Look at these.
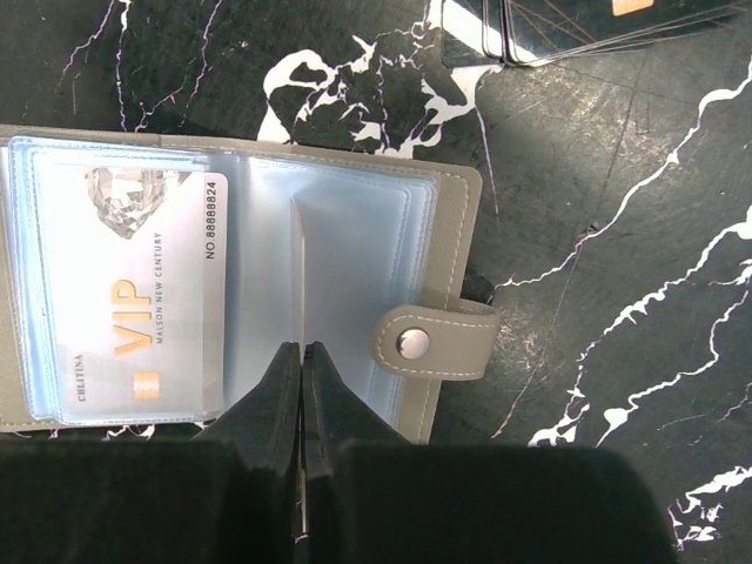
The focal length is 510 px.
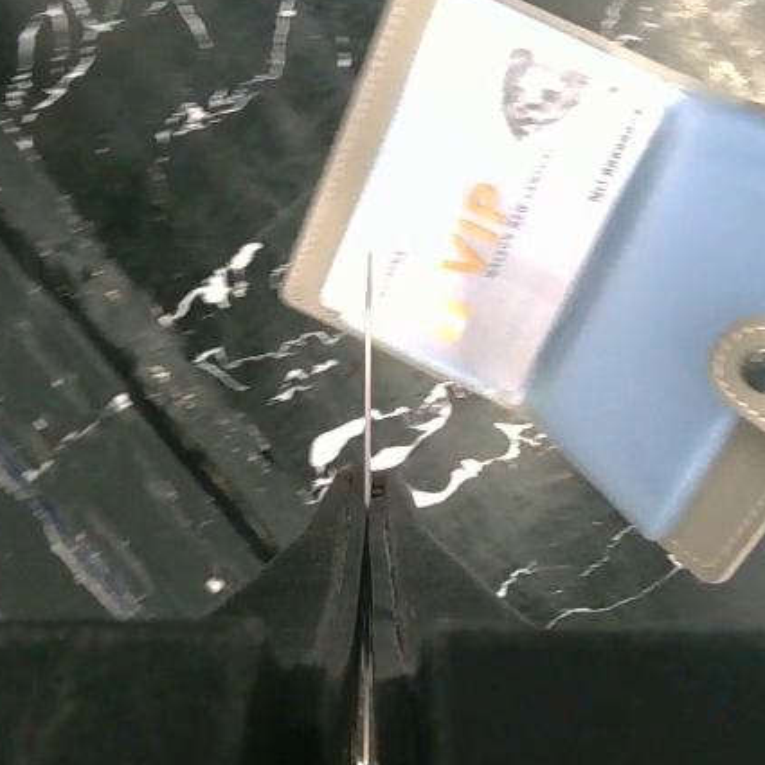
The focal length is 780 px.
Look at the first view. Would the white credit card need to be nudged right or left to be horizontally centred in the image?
Right
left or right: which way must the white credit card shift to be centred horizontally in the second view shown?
Left
